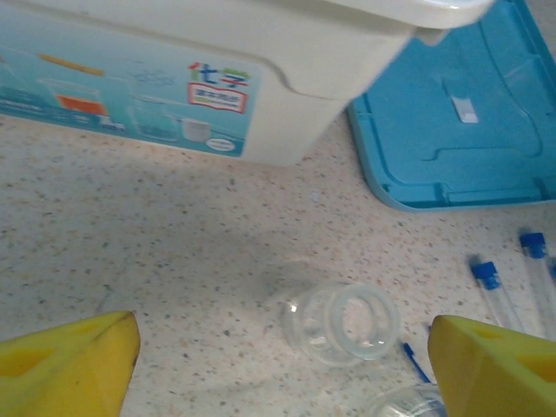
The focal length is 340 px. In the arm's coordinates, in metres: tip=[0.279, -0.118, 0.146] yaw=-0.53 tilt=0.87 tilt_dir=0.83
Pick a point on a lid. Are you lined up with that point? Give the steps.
Lid: at (454, 126)
Spot straight below the gripper: (232, 336)
Error right in the image ~ 0.191 m
Error up in the image ~ 0.183 m
Image right, in the arm's axes = (cos(yaw), sin(yaw)) = (cos(-0.53), sin(-0.53)) = (0.863, -0.506)
Image up, in the arm's axes = (-sin(yaw), cos(yaw)) = (0.506, 0.863)
Move = error right * image right + error up * image up = 0.191 * (0.863, -0.506) + 0.183 * (0.506, 0.863) = (0.257, 0.061) m
Goal = tip + move = (0.279, -0.118) + (0.257, 0.061) = (0.536, -0.057) m
Distance to move = sqrt(0.257**2 + 0.061**2) = 0.264 m
Lined up (within 0.02 m)? 0.264 >= 0.02, so no
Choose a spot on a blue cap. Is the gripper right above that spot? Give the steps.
Blue cap: at (485, 273)
Spot straight below the gripper: (232, 336)
Error right in the image ~ 0.189 m
Error up in the image ~ 0.047 m
Image right, in the arm's axes = (cos(yaw), sin(yaw)) = (cos(-0.53), sin(-0.53)) = (0.863, -0.506)
Image up, in the arm's axes = (-sin(yaw), cos(yaw)) = (0.506, 0.863)
Move = error right * image right + error up * image up = 0.189 * (0.863, -0.506) + 0.047 * (0.506, 0.863) = (0.187, -0.055) m
Goal = tip + move = (0.279, -0.118) + (0.187, -0.055) = (0.466, -0.173) m
Distance to move = sqrt(0.187**2 + (-0.055)**2) = 0.195 m
Lined up (within 0.02 m)? 0.195 >= 0.02, so no
